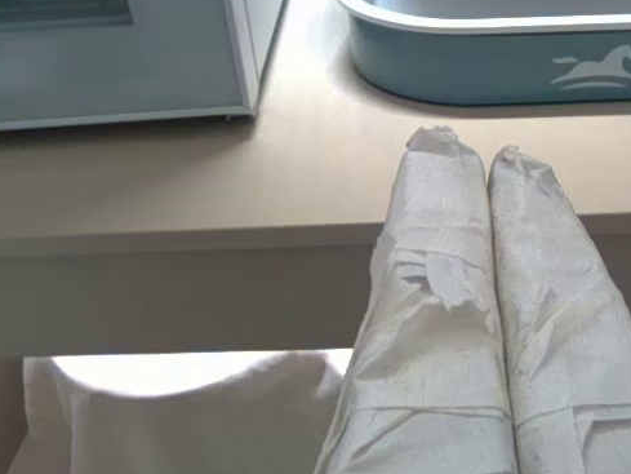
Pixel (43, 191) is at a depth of 53.5 centimetres.
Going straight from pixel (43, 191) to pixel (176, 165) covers 8.0 centimetres.
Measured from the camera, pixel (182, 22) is 52.8 centimetres away.
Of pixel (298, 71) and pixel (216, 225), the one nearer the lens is pixel (216, 225).
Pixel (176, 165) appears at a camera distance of 54.1 centimetres.
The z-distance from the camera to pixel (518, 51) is 53.5 centimetres.
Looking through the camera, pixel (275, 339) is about 53.5 centimetres away.
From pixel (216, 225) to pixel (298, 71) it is 18.8 centimetres.
